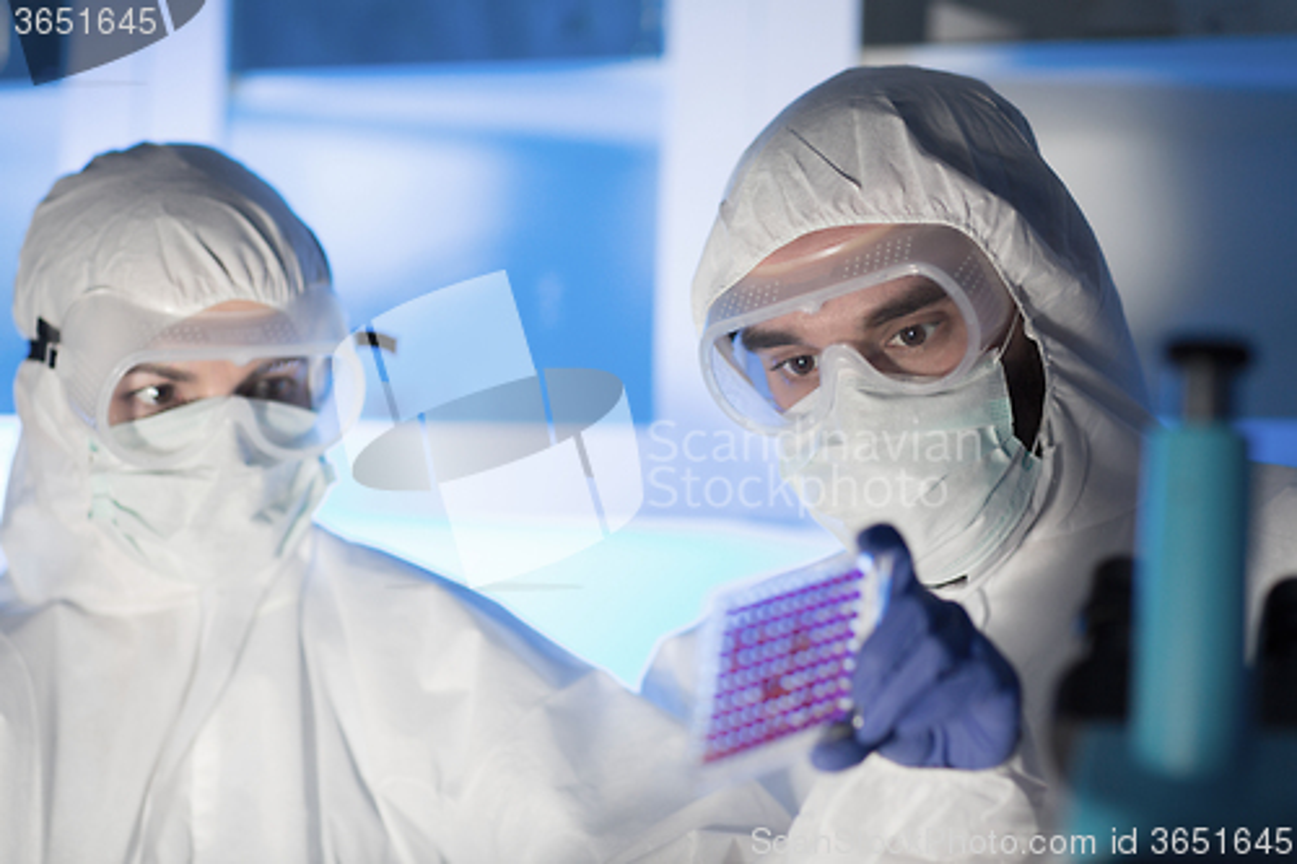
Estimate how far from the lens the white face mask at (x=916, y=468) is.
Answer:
That's 775 mm.
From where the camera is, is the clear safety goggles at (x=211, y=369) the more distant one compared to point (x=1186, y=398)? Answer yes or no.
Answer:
yes
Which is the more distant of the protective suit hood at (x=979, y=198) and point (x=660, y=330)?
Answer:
Point (x=660, y=330).
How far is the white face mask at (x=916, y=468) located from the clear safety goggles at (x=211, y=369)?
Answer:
They're about 424 mm apart.
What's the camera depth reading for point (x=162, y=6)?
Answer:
Point (x=162, y=6) sits about 998 mm away.
